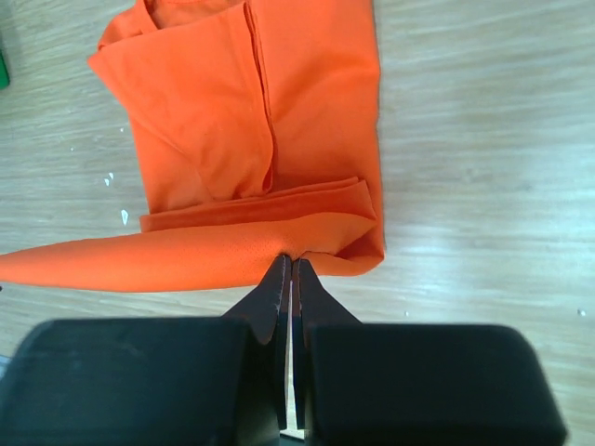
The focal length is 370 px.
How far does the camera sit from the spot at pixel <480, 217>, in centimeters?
About 24.9 cm from the camera.
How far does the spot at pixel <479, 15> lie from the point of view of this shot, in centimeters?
The depth is 22.4 cm.
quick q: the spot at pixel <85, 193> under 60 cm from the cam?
Yep
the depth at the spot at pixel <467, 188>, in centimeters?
24.8 cm.
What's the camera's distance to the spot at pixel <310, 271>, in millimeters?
I'd estimate 122 mm.
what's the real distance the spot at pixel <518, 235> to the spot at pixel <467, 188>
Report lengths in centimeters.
Roughly 4.6 cm in a straight line.
